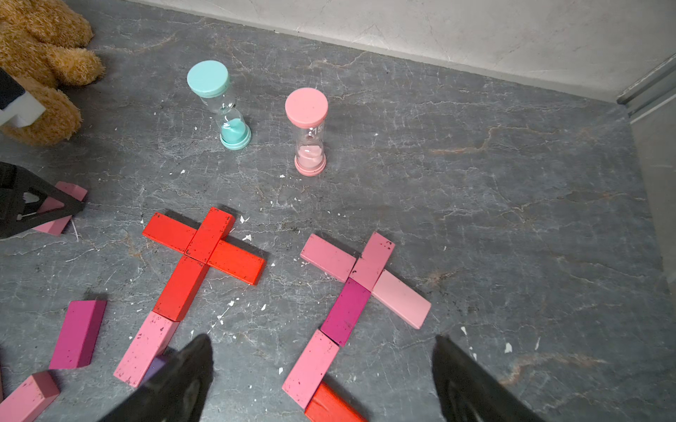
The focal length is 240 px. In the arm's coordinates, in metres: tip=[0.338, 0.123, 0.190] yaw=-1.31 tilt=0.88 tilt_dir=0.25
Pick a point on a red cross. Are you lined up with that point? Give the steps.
Red cross: at (205, 248)
Spot straight below the gripper: (324, 332)
Offset right in the image ≈ -0.138 m
Offset up in the image ≈ 0.080 m
Image right, in the arm's axes = (cos(yaw), sin(yaw)) = (cos(-1.31), sin(-1.31)) = (0.258, -0.966)
Image up, in the arm's axes = (-sin(yaw), cos(yaw)) = (0.966, 0.258)
Move = offset right × image right + offset up × image up = -0.138 × (0.258, -0.966) + 0.080 × (0.966, 0.258) = (0.042, 0.154) m
Goal = tip + move = (0.338, 0.123) + (0.042, 0.154) = (0.380, 0.277) m
Distance to move = √(0.042² + 0.154²) = 0.160 m
Lined up (within 0.02 m)? 0.160 ≥ 0.02, so no
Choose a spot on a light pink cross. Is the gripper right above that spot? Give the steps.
Light pink cross: at (365, 270)
Spot straight below the gripper: (324, 332)
Offset right in the image ≈ 0.045 m
Offset up in the image ≈ 0.058 m
Image right, in the arm's axes = (cos(yaw), sin(yaw)) = (cos(-1.31), sin(-1.31)) = (0.258, -0.966)
Image up, in the arm's axes = (-sin(yaw), cos(yaw)) = (0.966, 0.258)
Move = offset right × image right + offset up × image up = 0.045 × (0.258, -0.966) + 0.058 × (0.966, 0.258) = (0.068, -0.029) m
Goal = tip + move = (0.338, 0.123) + (0.068, -0.029) = (0.406, 0.094) m
Distance to move = √(0.068² + (-0.029)²) = 0.074 m
Lined up (within 0.02 m)? 0.074 ≥ 0.02, so no
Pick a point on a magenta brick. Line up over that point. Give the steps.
Magenta brick: at (346, 312)
Spot straight below the gripper: (324, 332)
Offset right in the image ≈ 0.023 m
Offset up in the image ≈ 0.019 m
Image right, in the arm's axes = (cos(yaw), sin(yaw)) = (cos(-1.31), sin(-1.31)) = (0.258, -0.966)
Image up, in the arm's axes = (-sin(yaw), cos(yaw)) = (0.966, 0.258)
Move = offset right × image right + offset up × image up = 0.023 × (0.258, -0.966) + 0.019 × (0.966, 0.258) = (0.024, -0.017) m
Goal = tip + move = (0.338, 0.123) + (0.024, -0.017) = (0.362, 0.106) m
Distance to move = √(0.024² + (-0.017)²) = 0.029 m
Lined up before moving (within 0.02 m)? 0.029 ≥ 0.02, so no
